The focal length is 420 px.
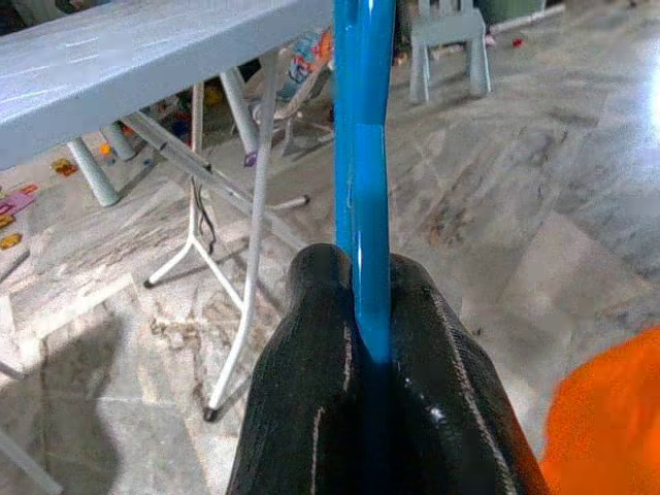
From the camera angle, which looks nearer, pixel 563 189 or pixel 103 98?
pixel 103 98

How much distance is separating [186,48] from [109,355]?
3.063 ft

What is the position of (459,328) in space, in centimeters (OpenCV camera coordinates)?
(2.0, 1.3, 6.6)

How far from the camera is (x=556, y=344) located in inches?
34.27

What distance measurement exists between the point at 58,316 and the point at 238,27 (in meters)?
1.170

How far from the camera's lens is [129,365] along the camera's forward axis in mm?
1071

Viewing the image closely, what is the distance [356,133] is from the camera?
7.1 cm

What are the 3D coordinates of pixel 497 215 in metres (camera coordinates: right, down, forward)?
(0.463, -0.094, 1.175)

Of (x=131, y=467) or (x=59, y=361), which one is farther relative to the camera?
(x=59, y=361)

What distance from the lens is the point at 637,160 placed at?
122.3 cm

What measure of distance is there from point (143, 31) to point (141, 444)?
0.814m

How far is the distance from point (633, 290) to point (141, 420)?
3.749 ft

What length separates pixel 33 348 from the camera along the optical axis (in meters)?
1.191

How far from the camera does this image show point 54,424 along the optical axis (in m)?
0.991

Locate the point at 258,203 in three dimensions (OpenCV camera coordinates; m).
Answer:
(-0.145, -0.086, 0.809)

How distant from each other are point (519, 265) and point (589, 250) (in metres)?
0.174

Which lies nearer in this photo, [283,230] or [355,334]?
[355,334]

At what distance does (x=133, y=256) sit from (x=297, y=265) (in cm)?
148.1

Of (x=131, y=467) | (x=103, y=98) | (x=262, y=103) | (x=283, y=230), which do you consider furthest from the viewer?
(x=283, y=230)

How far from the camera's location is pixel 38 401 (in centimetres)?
104.8

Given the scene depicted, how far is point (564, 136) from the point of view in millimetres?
1378

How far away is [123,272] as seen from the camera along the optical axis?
1.355m

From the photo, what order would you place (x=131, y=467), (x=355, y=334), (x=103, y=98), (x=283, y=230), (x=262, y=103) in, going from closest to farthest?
1. (x=355, y=334)
2. (x=103, y=98)
3. (x=262, y=103)
4. (x=131, y=467)
5. (x=283, y=230)
